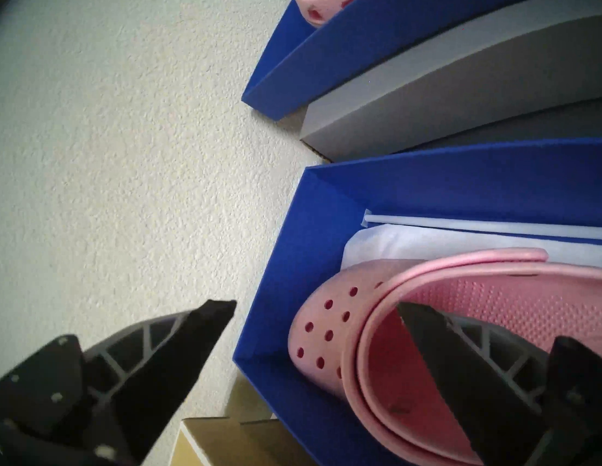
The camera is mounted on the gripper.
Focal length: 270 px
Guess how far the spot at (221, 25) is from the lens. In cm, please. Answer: 21.3 cm
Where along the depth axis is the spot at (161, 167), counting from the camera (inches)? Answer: 7.9 in
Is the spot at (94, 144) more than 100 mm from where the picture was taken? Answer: Yes
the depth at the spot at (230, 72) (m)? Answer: 0.224 m
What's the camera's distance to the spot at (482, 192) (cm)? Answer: 13.6 cm
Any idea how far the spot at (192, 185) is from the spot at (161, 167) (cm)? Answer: 2.7 cm
